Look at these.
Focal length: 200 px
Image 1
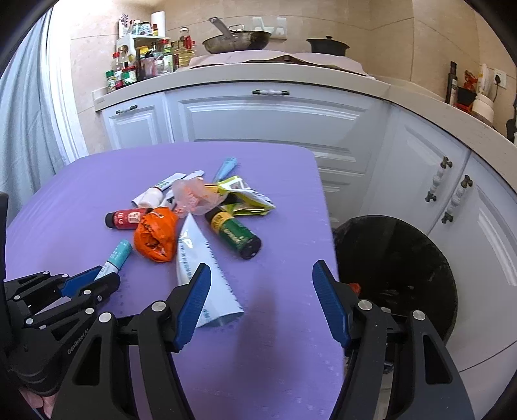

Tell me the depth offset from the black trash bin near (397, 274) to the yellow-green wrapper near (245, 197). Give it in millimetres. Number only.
-128
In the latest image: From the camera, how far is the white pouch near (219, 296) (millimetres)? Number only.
126
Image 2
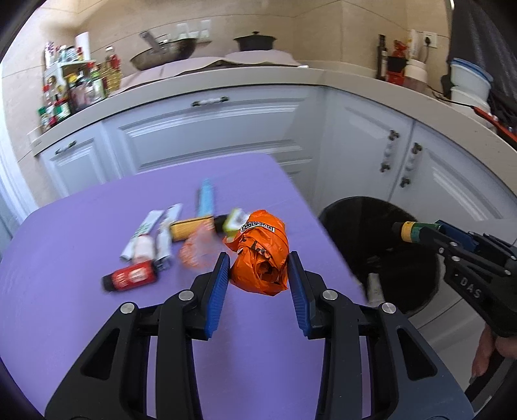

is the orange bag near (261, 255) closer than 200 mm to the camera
Yes
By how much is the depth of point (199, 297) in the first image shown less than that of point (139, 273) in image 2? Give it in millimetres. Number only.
74
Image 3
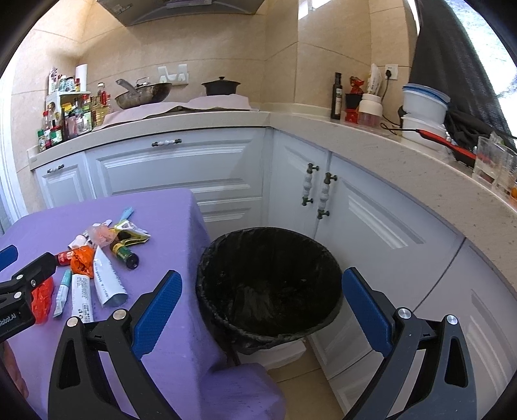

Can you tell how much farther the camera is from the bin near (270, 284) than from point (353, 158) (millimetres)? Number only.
166
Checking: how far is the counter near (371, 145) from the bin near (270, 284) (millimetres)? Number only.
385
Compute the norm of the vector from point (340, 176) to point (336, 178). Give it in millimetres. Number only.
13
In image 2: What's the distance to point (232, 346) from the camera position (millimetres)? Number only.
135
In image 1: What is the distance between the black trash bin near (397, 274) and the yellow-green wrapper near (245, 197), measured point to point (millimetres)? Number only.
358
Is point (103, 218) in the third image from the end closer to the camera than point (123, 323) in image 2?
No
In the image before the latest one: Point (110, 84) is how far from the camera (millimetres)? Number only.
591
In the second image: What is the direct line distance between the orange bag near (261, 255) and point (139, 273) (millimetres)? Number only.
142
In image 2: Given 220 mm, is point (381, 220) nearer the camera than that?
No
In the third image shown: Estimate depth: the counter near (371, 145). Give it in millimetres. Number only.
260
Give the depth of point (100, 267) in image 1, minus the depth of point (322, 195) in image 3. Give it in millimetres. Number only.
-288
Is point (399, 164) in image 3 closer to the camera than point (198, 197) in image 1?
No
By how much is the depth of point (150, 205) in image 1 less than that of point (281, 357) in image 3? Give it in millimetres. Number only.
221
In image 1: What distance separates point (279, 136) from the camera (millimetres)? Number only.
654
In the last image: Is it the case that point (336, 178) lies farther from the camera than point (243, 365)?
Yes
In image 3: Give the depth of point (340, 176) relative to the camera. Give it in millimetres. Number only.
401
